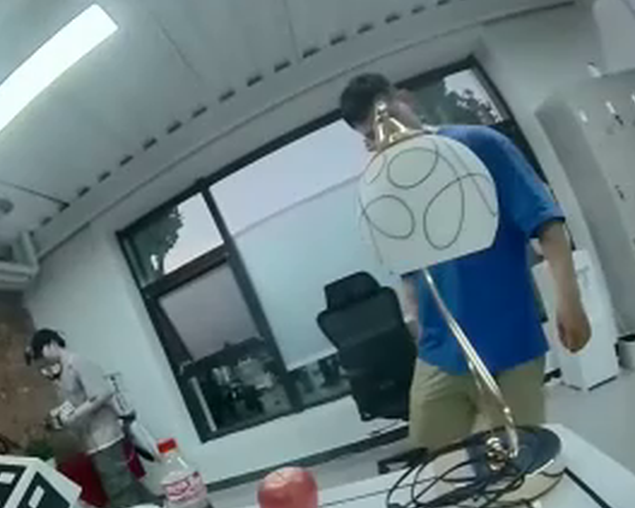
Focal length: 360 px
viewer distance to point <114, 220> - 308.4 centimetres
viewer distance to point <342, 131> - 332.3 centimetres
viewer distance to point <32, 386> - 235.0 centimetres
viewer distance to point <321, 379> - 295.4 centimetres
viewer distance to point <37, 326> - 278.1 centimetres
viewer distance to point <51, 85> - 184.5 centimetres
